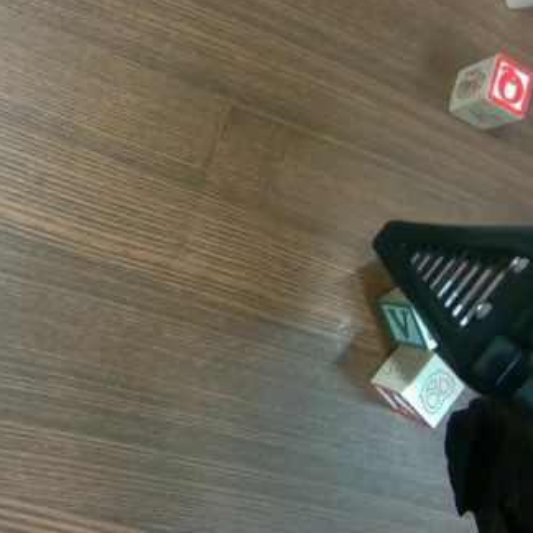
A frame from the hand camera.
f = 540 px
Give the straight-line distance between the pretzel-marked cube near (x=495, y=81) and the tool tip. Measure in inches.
11.6
